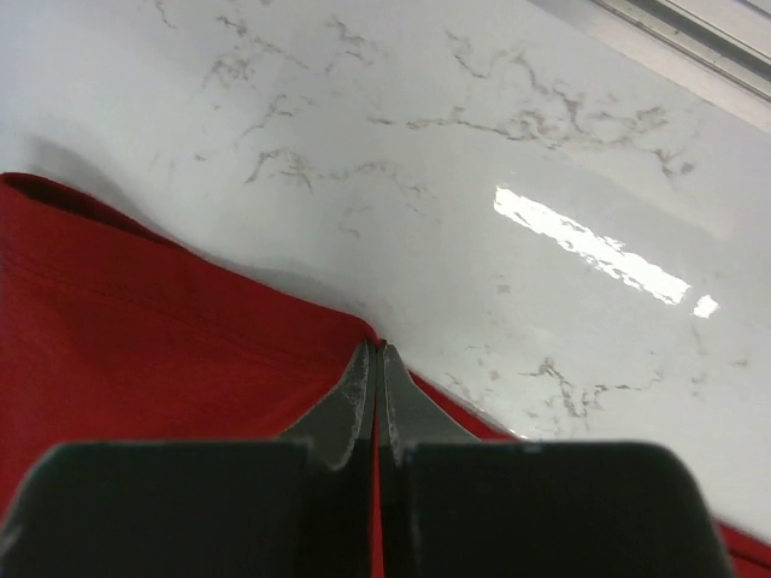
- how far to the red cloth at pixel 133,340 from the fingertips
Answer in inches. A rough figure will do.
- 3 inches
